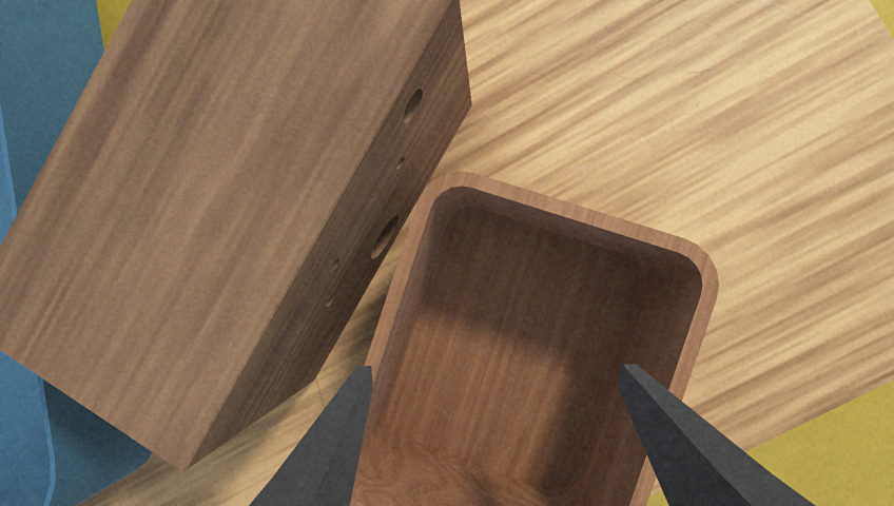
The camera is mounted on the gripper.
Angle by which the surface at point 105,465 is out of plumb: 0°
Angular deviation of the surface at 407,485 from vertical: 0°
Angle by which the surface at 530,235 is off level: 0°
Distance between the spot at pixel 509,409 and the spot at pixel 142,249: 5 inches
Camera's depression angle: 85°
